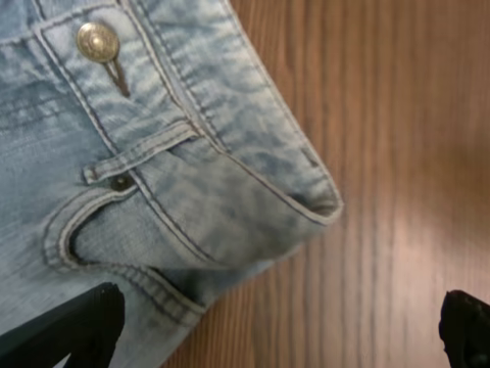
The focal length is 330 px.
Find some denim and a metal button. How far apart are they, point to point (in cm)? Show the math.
Denim: pixel (230, 197), depth ≈ 16.4 cm
Metal button: pixel (98, 45), depth ≈ 15.5 cm
Gap across the image ≈ 9.4 cm
Depth gap = 16.4 - 15.5 = 0.9 cm
Straight-line distance = √(gap across the image² + depth gap²) = √(9.4² + 0.9²) = 9.4 cm
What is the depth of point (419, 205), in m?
0.194
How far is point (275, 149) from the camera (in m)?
0.172
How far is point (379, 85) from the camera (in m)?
0.192
